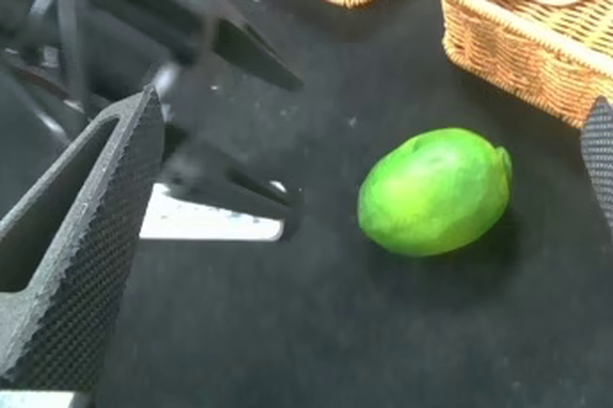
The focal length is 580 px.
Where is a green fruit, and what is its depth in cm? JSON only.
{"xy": [437, 186], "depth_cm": 28.6}
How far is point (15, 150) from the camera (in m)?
0.466
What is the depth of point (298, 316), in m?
0.331
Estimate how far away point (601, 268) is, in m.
0.298
